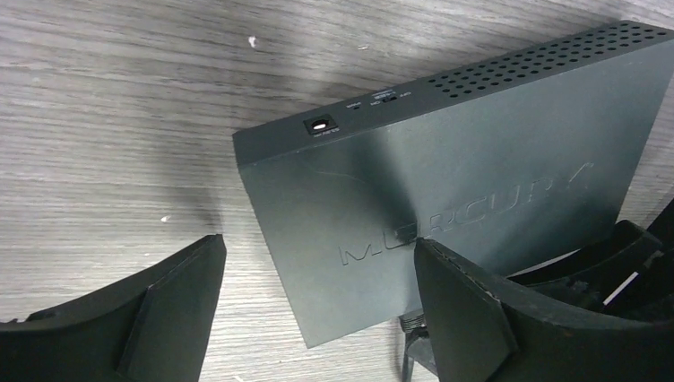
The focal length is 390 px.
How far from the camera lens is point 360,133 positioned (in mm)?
118

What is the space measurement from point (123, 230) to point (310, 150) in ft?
0.264

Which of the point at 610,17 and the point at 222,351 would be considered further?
the point at 222,351

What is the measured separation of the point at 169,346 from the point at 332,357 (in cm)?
14.9

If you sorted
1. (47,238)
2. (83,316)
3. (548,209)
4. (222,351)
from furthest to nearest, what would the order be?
(222,351), (548,209), (47,238), (83,316)

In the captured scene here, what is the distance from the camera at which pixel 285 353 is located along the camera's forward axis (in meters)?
0.213

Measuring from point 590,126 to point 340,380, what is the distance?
19.8 cm

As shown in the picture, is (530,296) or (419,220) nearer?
(530,296)

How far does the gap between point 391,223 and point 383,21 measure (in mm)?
70

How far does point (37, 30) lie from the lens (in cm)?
10.1

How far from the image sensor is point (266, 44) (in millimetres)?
121

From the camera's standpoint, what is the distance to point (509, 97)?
12.6 cm

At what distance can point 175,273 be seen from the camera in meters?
0.101

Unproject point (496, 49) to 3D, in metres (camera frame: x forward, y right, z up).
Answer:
(0.146, 0.059, 0.053)

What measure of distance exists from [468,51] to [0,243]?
0.589ft

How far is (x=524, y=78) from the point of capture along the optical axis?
0.421ft

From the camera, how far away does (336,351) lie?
22.6 cm

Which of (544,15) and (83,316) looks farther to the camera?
(544,15)

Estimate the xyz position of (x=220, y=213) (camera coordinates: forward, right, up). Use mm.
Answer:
(150, -45, -9)

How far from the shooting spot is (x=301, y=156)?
116 mm

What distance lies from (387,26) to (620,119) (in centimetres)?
9.5

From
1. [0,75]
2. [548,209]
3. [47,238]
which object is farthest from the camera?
[548,209]

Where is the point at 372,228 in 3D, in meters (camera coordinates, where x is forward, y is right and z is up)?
(0.142, 0.013, -0.014)
